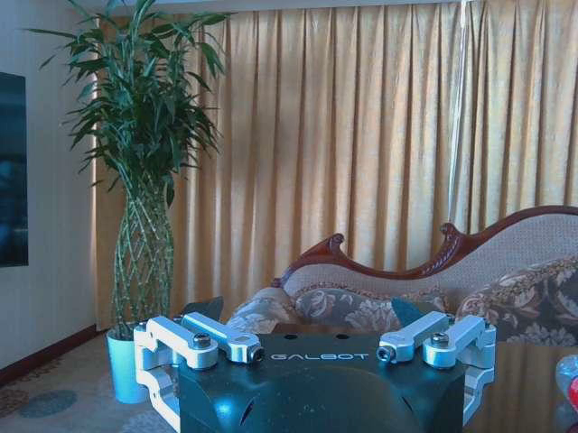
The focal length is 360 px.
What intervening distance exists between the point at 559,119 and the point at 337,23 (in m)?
1.54

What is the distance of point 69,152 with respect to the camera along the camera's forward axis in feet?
7.70

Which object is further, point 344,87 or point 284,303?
point 344,87

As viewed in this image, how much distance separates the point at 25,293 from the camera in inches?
82.50

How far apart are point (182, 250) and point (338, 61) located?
1691 mm

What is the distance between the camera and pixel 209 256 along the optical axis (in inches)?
100.41

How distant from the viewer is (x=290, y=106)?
2424 millimetres

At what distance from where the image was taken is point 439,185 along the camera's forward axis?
2.29 m

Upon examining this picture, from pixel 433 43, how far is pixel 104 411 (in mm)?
2824

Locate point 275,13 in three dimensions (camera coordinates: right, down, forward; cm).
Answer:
(-10.9, -141.5, 240.1)

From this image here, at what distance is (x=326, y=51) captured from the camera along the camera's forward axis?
7.763 feet

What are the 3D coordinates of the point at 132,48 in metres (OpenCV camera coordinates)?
(-0.785, -0.858, 1.748)

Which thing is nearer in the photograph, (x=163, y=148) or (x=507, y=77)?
(x=163, y=148)

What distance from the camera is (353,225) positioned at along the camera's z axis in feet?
7.87

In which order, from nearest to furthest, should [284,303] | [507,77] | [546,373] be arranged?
[546,373] < [284,303] < [507,77]

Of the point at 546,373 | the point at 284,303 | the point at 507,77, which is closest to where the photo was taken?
the point at 546,373

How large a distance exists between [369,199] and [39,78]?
2.17 metres

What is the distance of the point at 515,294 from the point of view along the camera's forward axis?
1.51 metres

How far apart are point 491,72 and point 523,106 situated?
11.63 inches

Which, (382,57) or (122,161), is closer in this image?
(122,161)

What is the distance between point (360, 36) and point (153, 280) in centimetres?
200.3

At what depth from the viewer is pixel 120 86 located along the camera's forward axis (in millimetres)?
1715

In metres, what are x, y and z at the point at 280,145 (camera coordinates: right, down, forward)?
(-0.072, -0.520, 2.449)
